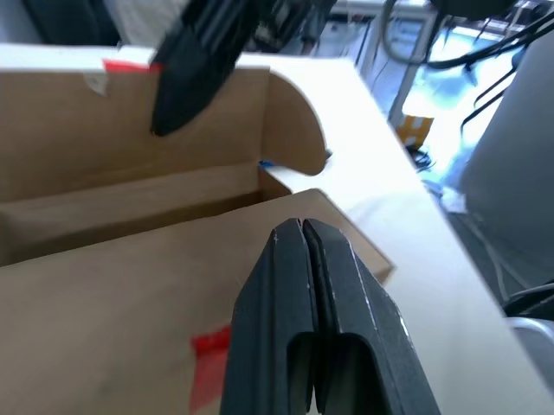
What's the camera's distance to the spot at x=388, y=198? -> It's roughly 35.5 centimetres from the lens.
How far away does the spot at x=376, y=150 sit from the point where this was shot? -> About 42.4 centimetres from the camera.
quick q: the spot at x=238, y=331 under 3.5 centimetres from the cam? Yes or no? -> no
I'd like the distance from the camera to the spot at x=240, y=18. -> Maybe 17.4 centimetres.
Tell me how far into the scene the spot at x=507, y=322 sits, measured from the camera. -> The depth is 25.7 centimetres.
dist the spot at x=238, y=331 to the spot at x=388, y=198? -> My estimate is 32.1 centimetres.
